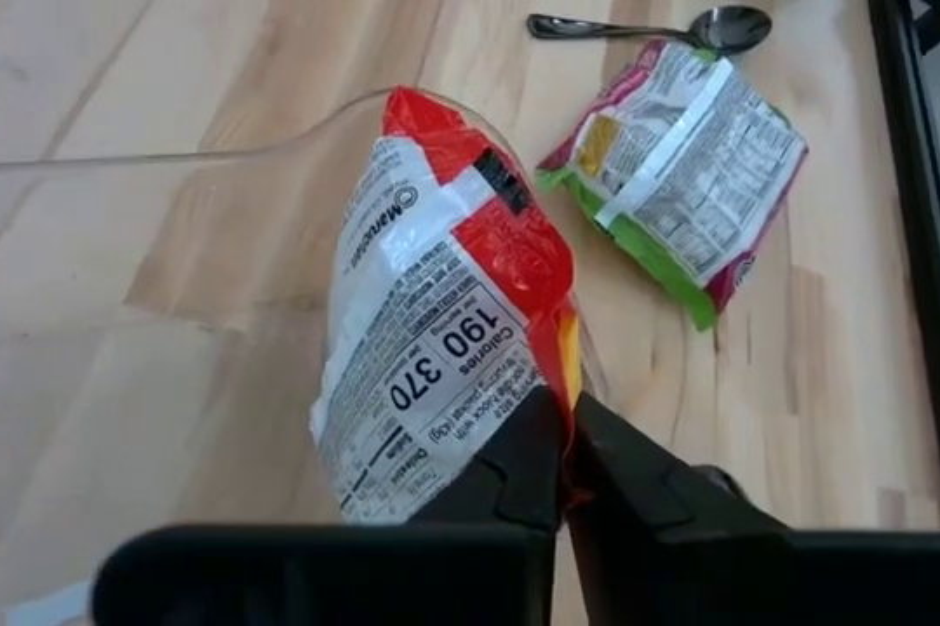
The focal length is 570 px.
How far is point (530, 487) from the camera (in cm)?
6.6
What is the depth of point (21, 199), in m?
0.206
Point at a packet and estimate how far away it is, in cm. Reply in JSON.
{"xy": [676, 162], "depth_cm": 25.7}
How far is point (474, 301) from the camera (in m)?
0.109
